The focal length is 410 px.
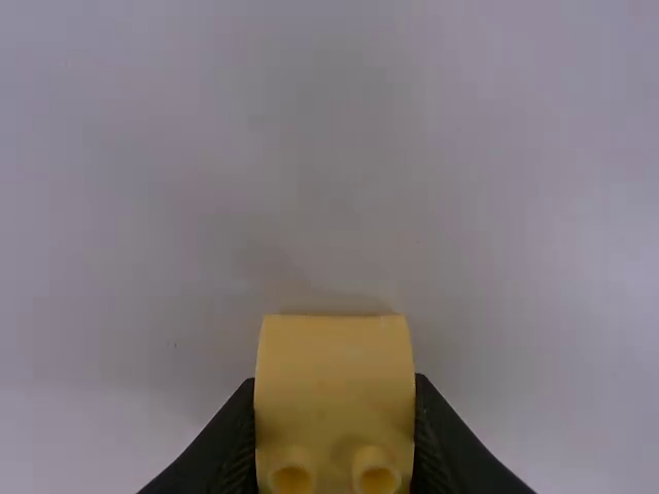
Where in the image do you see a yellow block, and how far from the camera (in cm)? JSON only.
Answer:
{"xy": [335, 372], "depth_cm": 7.8}

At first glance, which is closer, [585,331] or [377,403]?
[377,403]

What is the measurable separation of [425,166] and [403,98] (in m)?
0.014

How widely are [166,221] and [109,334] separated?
0.113 feet

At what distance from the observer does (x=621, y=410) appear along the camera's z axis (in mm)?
106

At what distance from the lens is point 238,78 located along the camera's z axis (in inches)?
3.06

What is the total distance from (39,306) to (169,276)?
0.034 metres

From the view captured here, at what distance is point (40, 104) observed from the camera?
7.8 centimetres

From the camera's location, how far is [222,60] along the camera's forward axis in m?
0.076

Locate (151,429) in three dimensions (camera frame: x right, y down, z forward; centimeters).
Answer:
(-4.9, 4.9, 11.0)

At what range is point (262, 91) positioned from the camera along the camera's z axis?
0.257 feet

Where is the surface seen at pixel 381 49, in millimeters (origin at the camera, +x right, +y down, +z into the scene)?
(10, -38, 76)

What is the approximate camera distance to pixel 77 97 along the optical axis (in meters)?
0.078

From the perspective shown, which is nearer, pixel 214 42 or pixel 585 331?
pixel 214 42

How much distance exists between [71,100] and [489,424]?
4.90 inches

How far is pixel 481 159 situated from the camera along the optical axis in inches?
3.27

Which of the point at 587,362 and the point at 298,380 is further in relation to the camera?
the point at 587,362

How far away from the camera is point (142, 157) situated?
0.082 m
